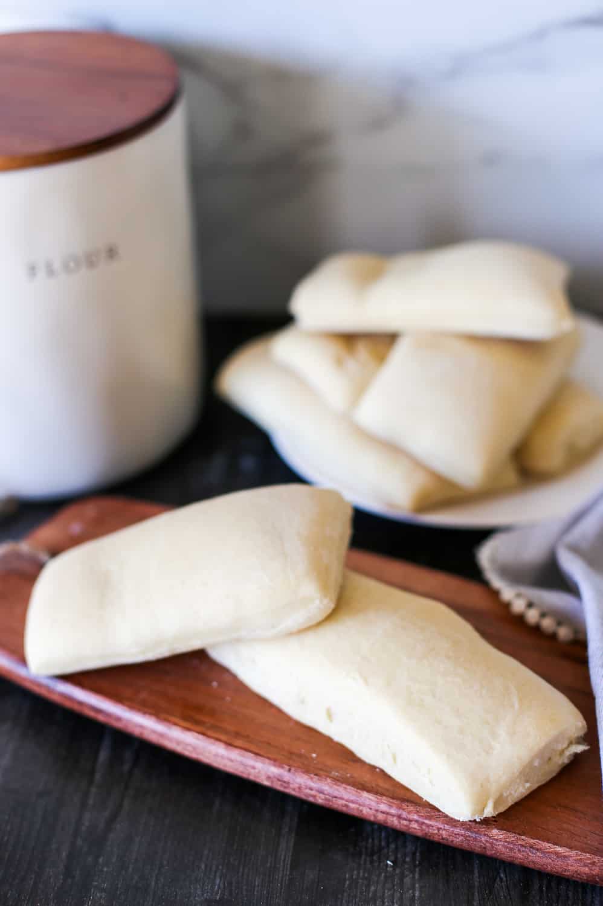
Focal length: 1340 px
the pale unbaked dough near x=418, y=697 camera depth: 45.2 centimetres
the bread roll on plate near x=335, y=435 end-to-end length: 13.3 centimetres
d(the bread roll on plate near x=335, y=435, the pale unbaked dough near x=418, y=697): 15.9 centimetres
